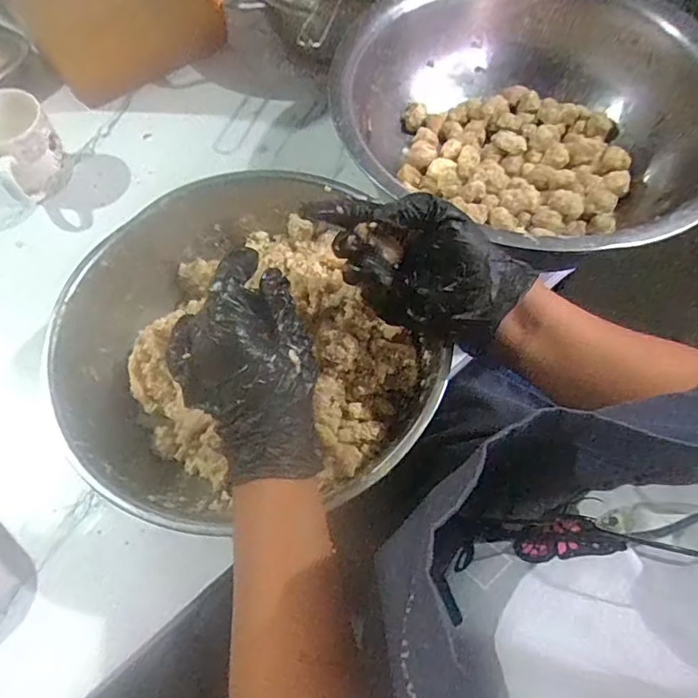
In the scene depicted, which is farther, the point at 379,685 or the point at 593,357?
the point at 593,357

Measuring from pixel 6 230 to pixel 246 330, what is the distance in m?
0.465

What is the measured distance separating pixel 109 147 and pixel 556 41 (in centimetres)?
57.2

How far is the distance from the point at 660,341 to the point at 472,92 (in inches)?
17.97

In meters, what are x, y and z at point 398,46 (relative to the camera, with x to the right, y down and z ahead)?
(0.057, -0.346, 0.609)

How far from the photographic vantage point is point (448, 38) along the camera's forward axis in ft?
2.112

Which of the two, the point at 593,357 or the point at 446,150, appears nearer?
the point at 593,357

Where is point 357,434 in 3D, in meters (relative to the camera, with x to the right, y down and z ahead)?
(0.007, 0.070, 0.429)

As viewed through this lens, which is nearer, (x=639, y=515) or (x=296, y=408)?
(x=639, y=515)

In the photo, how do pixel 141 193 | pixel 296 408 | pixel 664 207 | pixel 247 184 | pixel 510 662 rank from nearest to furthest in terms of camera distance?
pixel 510 662 → pixel 296 408 → pixel 247 184 → pixel 664 207 → pixel 141 193

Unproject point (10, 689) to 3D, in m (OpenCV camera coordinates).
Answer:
(-0.269, 0.270, 0.410)

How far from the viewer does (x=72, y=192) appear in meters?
0.634

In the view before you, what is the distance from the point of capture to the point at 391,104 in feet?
2.115

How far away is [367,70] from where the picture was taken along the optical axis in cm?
59.1

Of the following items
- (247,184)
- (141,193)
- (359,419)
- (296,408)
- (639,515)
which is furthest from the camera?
(141,193)

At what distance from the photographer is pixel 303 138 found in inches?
26.13

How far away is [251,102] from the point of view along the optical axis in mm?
699

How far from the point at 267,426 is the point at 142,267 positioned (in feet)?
0.821

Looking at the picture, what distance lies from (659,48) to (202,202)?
0.540 m

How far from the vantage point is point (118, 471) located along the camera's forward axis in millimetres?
391

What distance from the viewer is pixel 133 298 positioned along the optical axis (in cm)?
49.2

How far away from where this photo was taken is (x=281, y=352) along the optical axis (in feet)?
1.102

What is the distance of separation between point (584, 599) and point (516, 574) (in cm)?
3.1
